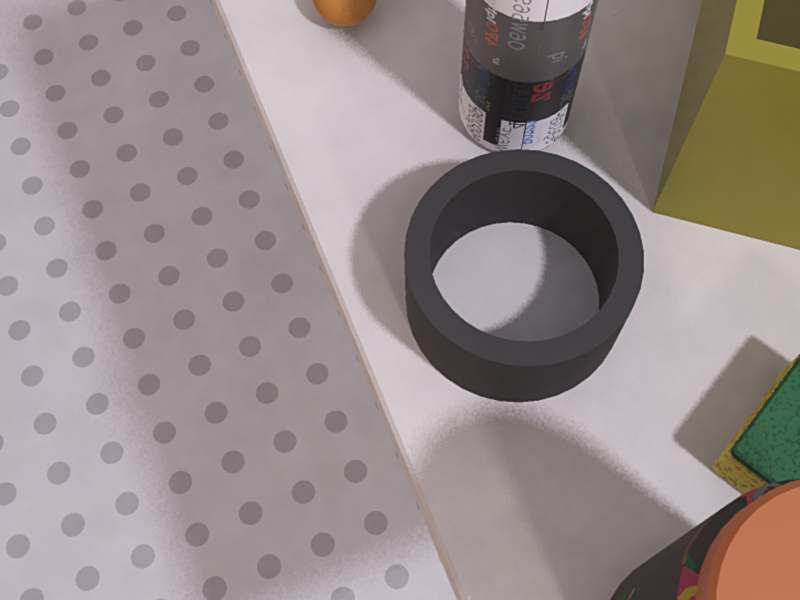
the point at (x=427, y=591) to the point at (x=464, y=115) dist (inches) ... 26.1
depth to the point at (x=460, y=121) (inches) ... 19.2
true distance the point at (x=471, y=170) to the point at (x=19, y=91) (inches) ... 39.2
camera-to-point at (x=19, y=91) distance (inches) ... 49.4
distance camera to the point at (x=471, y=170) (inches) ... 16.6
